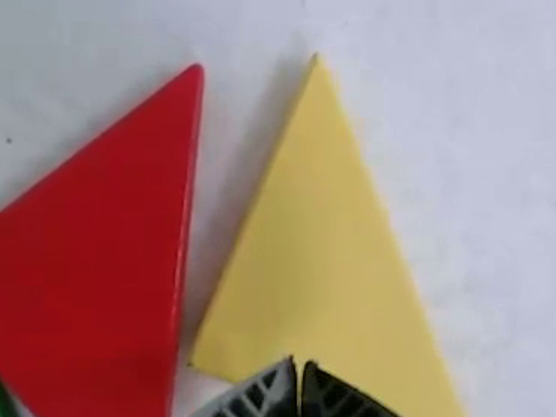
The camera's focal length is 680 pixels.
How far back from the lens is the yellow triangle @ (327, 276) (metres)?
about 0.129 m
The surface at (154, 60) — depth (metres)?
about 0.135 m
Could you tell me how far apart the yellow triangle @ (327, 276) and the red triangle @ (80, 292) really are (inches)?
about 1.8 in
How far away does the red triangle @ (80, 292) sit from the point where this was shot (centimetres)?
about 12.7 cm
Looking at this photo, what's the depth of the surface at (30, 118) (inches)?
about 5.3 in
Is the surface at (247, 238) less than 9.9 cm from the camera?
no
